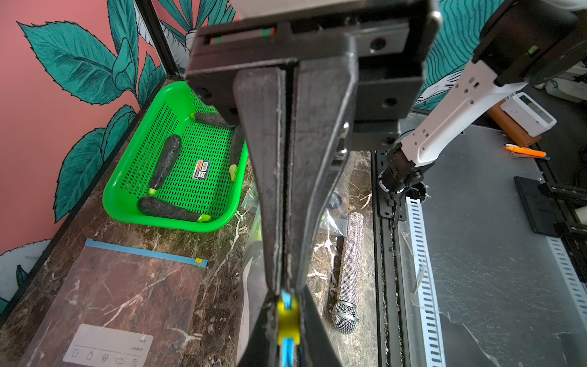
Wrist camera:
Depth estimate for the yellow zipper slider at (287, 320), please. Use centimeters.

7.8cm

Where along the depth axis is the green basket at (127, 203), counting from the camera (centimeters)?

44.8cm

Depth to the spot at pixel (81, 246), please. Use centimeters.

45.3cm

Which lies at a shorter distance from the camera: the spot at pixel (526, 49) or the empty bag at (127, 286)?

The spot at pixel (526, 49)

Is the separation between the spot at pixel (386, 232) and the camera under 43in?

Yes

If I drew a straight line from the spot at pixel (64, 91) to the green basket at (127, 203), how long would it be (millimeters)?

281mm

